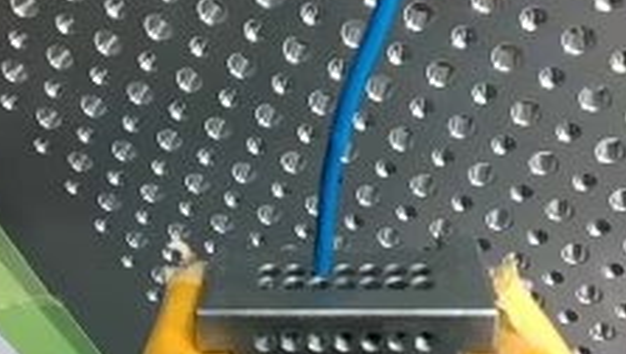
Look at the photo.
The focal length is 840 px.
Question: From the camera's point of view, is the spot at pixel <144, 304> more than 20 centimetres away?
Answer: yes

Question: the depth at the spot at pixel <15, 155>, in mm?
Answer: 321 millimetres

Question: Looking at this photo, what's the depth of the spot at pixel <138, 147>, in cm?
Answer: 30.4 centimetres

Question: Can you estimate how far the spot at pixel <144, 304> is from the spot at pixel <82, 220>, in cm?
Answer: 5.0 centimetres

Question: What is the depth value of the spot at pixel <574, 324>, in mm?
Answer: 310 millimetres

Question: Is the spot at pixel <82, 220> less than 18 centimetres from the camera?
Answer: no

